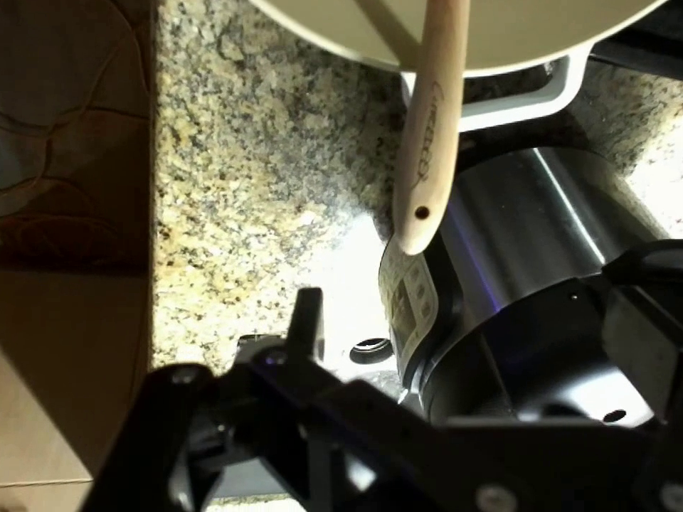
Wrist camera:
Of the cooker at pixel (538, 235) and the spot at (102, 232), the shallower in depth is the cooker at pixel (538, 235).
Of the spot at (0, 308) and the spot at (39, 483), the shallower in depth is the spot at (39, 483).
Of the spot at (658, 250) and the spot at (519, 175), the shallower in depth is the spot at (658, 250).
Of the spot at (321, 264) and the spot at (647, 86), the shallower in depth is the spot at (647, 86).
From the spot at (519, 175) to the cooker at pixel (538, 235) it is 2.3 inches.
